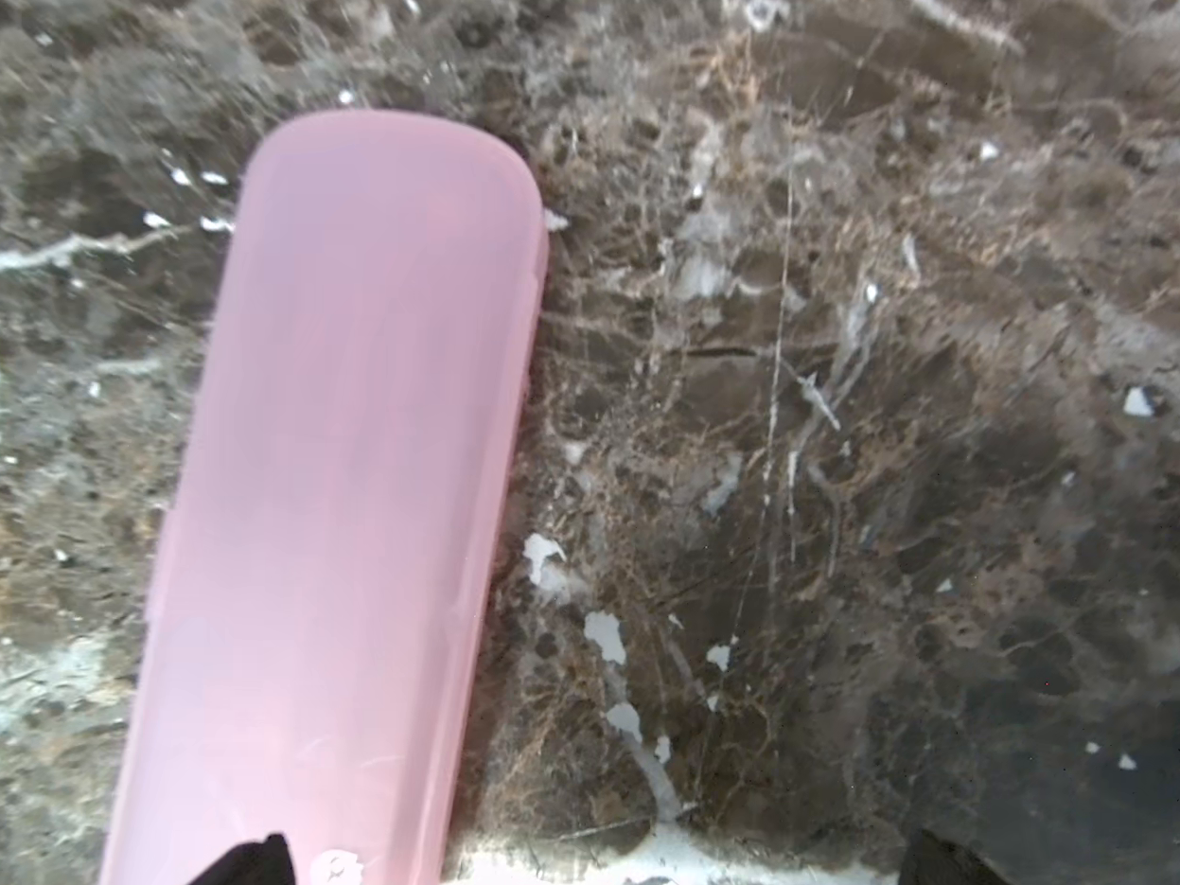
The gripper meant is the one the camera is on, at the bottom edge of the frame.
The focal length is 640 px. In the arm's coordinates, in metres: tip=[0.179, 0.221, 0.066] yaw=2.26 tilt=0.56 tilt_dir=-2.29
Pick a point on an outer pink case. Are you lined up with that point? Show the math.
Outer pink case: pixel (328, 529)
Where the gripper would land: (616, 747)
Offset right in the image ≈ -0.074 m
Offset up in the image ≈ 0.049 m
Image right, in the arm's axes = (cos(yaw), sin(yaw)) = (cos(2.26), sin(2.26)) = (-0.636, 0.772)
Image up, in the arm's axes = (-sin(yaw), cos(yaw)) = (-0.772, -0.636)
Move = offset right · image right + offset up · image up = -0.074 · (-0.636, 0.772) + 0.049 · (-0.772, -0.636) = (0.009, -0.088) m
New position = tip + move = (0.179, 0.221) + (0.009, -0.088) = (0.188, 0.133) m
Distance to move = √(0.009² + (-0.088)²) = 0.088 m
Lined up (within 0.02 m)? 0.088 ≥ 0.02, so no
